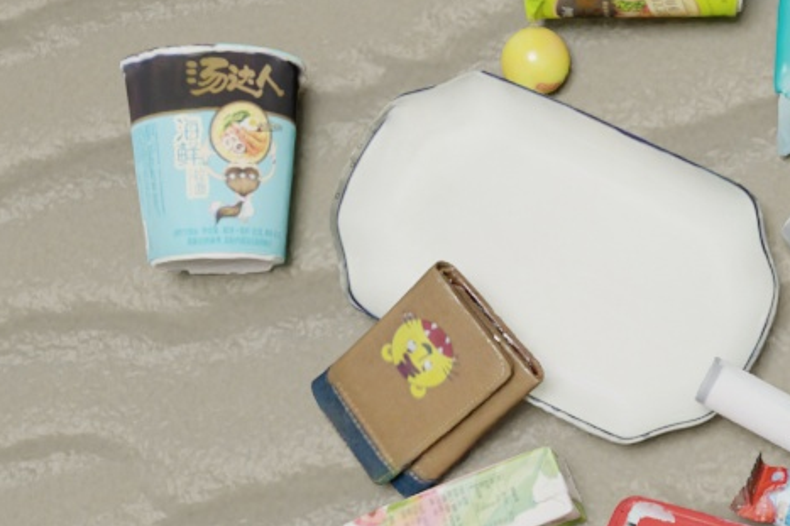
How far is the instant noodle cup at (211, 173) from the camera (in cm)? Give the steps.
Endpoints: (211, 44), (211, 273)
Physical size ~ 13.4 cm
Size in the image = 273 - 44 = 229 px
Focal length ~ 1550 px
Distance = focal length * physical size / size in the image = 1550 * 13.4 / 229 = 90.7 cm
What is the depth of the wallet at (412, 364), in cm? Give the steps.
Endpoints: (352, 454), (498, 316)
Physical size ~ 11.0 cm
Size in the image = sqrt((498 - 352)**2 + (454 - 316)**2) = 201 px
Distance = focal length * physical size / size in the image = 1550 * 11.0 / 201 = 84.8 cm
